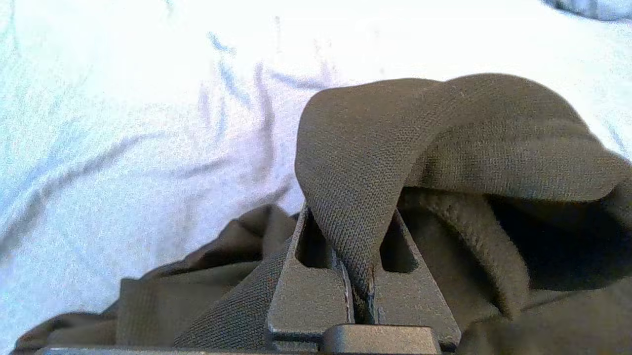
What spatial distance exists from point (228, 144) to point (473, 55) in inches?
14.59

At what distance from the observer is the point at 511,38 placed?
502 millimetres

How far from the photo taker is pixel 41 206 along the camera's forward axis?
9.19 inches

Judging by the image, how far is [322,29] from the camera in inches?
15.77

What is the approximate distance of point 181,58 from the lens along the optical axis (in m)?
0.33

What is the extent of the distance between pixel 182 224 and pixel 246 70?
0.18m

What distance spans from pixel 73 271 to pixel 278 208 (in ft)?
0.48

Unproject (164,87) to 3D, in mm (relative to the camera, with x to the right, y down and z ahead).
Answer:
(-147, -93, 309)

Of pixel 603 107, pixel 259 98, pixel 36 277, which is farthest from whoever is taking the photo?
pixel 603 107

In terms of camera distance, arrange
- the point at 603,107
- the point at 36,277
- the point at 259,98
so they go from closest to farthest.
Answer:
1. the point at 36,277
2. the point at 259,98
3. the point at 603,107

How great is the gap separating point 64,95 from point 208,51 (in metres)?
0.14

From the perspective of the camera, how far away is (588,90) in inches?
18.87

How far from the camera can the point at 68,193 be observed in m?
0.24

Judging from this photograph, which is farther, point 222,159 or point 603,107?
point 603,107

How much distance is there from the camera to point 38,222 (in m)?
0.23

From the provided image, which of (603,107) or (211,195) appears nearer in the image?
(211,195)

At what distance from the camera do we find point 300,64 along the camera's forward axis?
36.3 centimetres

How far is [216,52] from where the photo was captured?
13.63 inches

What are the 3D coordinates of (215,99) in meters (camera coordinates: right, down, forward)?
(-0.099, -0.083, 0.314)

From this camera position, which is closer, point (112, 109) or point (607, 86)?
point (112, 109)

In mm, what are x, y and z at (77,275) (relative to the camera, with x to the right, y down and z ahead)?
(-163, 63, 218)

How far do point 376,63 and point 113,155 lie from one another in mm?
300

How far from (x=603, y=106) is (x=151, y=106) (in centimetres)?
60.0
